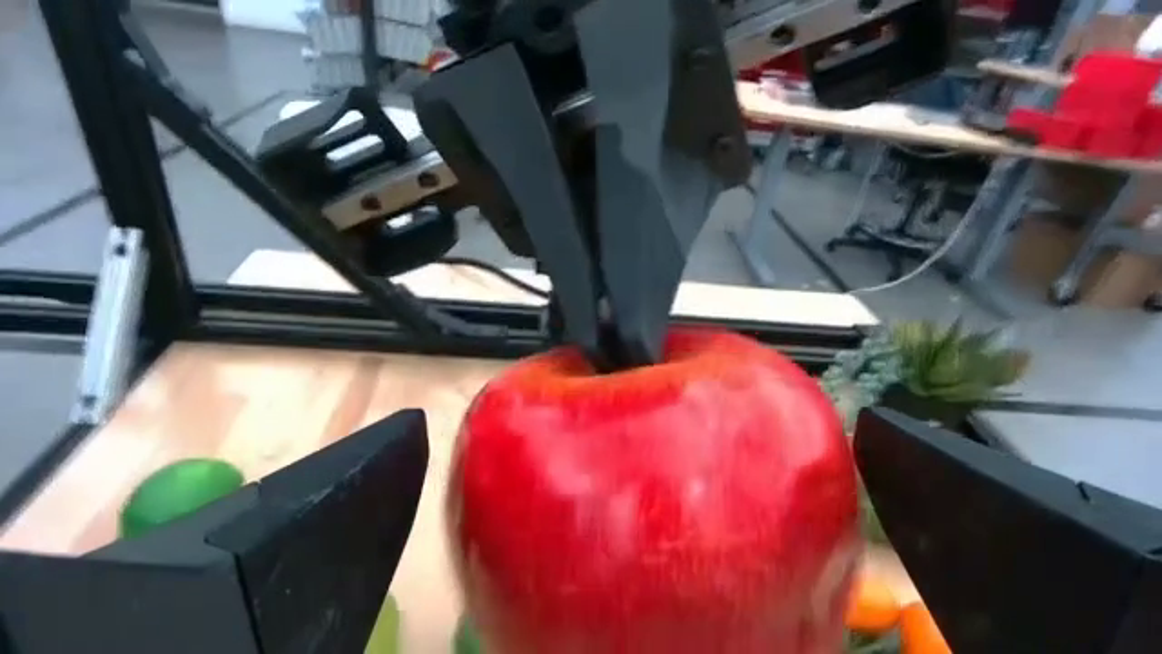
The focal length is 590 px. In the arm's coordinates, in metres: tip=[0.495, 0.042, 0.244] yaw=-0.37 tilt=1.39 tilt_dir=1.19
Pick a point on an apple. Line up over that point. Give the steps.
Apple: at (654, 491)
Going straight down, the gripper lands at: (640, 429)
Offset right in the image ~ -0.001 m
Offset up in the image ~ -0.024 m
Image right, in the arm's axes = (cos(yaw), sin(yaw)) = (cos(-0.37), sin(-0.37)) = (0.932, -0.362)
Image up, in the arm's axes = (-sin(yaw), cos(yaw)) = (0.362, 0.932)
Move = offset right * image right + offset up * image up = -0.001 * (0.932, -0.362) + (-0.024) * (0.362, 0.932) = (-0.010, -0.022) m
New position = tip + move = (0.495, 0.042) + (-0.010, -0.022) = (0.485, 0.020) m
Length of the move = sqrt((-0.010)**2 + (-0.022)**2) = 0.024 m
Lined up before moving (within 0.02 m)? 0.024 >= 0.02, so no
